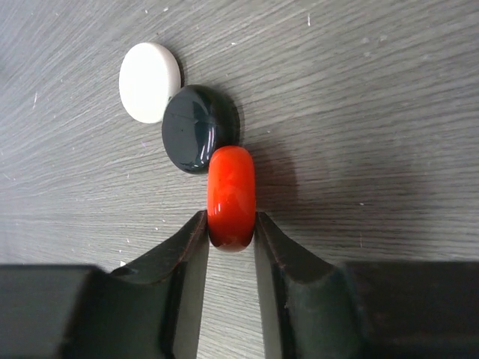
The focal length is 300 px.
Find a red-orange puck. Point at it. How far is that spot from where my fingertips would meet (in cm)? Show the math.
Where the fingertips would meet: pixel (231, 218), depth ≈ 14.9 cm
Red-orange puck: pixel (232, 188), depth ≈ 11.9 cm
Ahead = object depth - fingertip depth = 11.9 - 14.9 = -3.0 cm
Right of the fingertips ≈ 0.1 cm
Down from the fingertips ≈ -1.5 cm
Total distance = √(ahead² + right² + down²) = √((-3.0)² + 0.1² + (-1.5)²) = 3.4 cm
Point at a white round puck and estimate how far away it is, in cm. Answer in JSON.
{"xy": [150, 78], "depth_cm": 17.3}
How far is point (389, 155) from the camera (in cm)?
11.4
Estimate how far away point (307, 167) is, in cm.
13.7
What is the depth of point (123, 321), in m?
0.047
